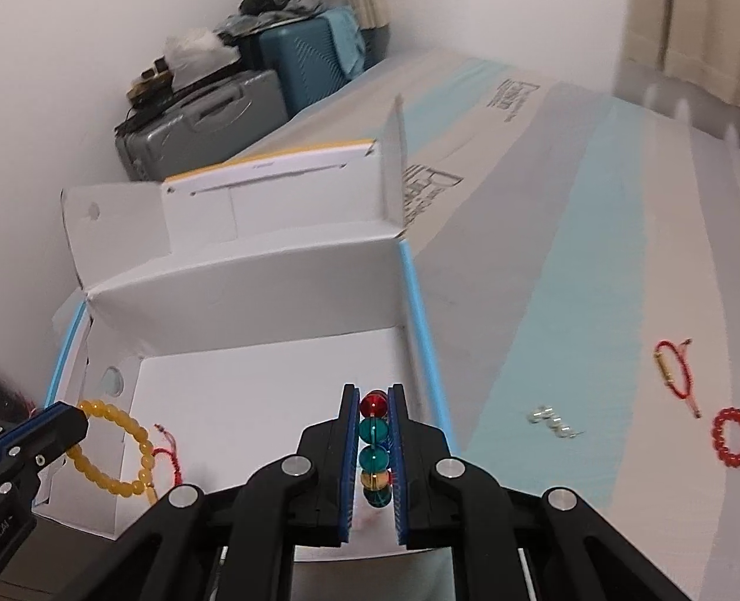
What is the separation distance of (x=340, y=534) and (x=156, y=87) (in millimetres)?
1013

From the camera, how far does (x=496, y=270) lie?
42.2 cm

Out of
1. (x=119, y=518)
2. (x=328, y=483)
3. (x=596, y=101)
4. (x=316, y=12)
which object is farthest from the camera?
(x=316, y=12)

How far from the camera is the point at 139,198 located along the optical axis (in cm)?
42.4

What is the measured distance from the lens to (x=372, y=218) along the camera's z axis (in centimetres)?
51.3

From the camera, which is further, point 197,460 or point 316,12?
point 316,12

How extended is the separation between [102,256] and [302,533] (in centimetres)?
41.2

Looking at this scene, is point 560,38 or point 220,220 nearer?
point 220,220

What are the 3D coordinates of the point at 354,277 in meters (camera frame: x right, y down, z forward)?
(-0.014, -0.020, 0.323)

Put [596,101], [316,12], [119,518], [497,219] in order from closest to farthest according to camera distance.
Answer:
[119,518]
[497,219]
[596,101]
[316,12]

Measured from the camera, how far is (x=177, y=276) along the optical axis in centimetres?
30.1

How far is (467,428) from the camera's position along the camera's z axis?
0.298 m

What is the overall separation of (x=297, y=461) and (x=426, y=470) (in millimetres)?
31

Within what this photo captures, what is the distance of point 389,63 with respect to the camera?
101.6cm

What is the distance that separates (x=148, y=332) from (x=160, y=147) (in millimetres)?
547

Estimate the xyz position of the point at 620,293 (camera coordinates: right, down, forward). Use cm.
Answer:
(31.3, -1.1, 37.7)

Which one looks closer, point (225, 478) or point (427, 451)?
point (427, 451)

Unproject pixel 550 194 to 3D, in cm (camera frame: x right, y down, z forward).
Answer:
(29.8, -17.7, 53.1)

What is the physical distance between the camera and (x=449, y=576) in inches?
8.56

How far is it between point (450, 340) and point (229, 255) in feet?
0.748

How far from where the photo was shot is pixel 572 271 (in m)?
0.410

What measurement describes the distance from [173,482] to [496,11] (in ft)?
4.450

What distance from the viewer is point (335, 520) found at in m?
0.064
